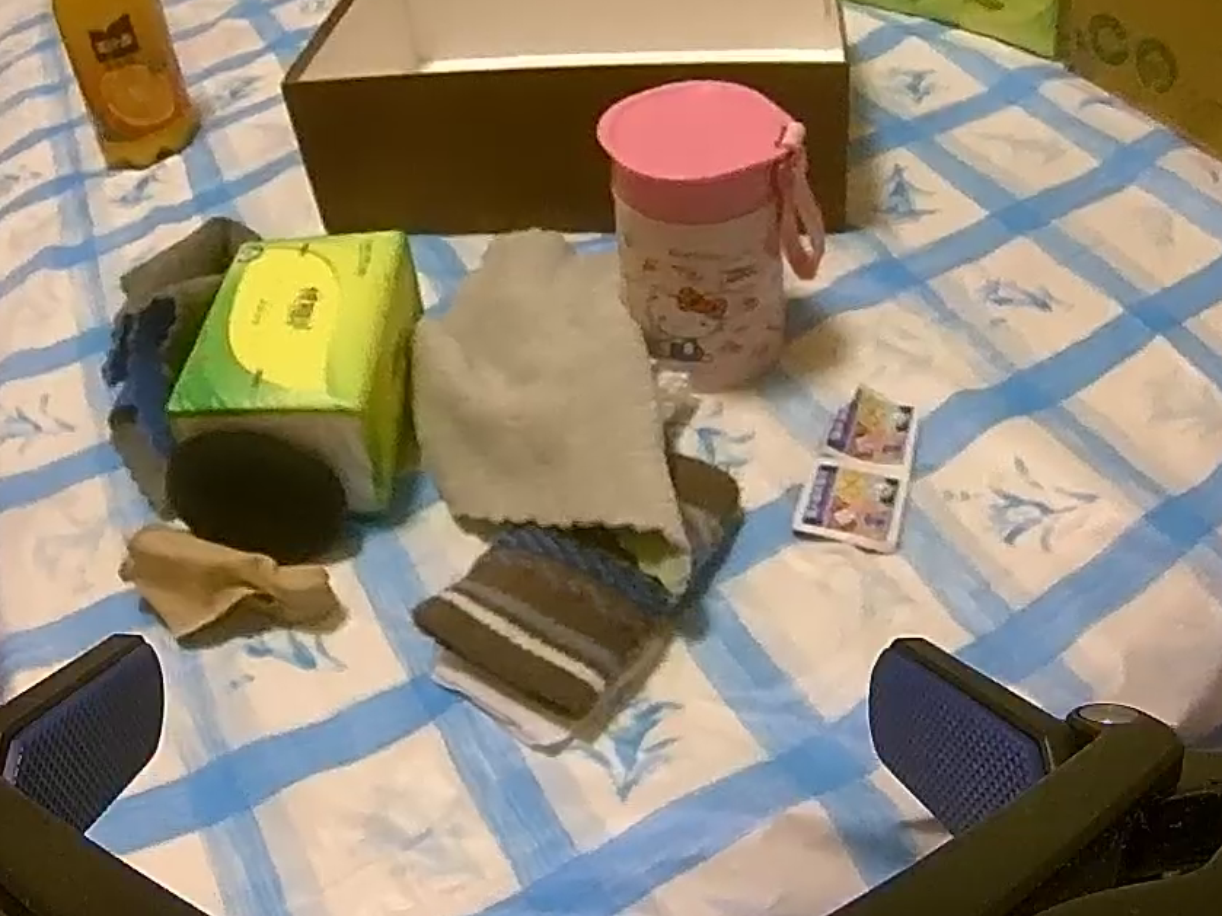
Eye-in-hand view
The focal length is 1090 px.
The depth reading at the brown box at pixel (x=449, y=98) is 628mm.
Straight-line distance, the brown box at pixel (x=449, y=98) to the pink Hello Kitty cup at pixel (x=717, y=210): 208mm.
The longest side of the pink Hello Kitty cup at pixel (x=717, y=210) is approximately 158mm.
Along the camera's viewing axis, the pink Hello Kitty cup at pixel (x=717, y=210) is 494mm out.
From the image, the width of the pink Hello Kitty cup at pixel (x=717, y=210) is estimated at 102mm.
